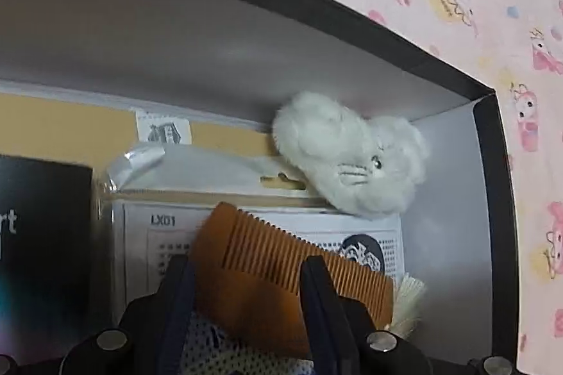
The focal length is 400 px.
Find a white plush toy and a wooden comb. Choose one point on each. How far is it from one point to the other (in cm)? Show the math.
White plush toy: pixel (366, 166), depth ≈ 17.5 cm
Wooden comb: pixel (248, 261), depth ≈ 14.2 cm
Gap across the image ≈ 6.5 cm
Depth gap = 17.5 − 14.2 = 3.3 cm
Distance = √(gap across the image² + depth gap²) = √(6.5² + 3.3²) = 7.3 cm
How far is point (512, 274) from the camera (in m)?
0.167
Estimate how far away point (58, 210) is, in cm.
11.5
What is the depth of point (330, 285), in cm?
10.2
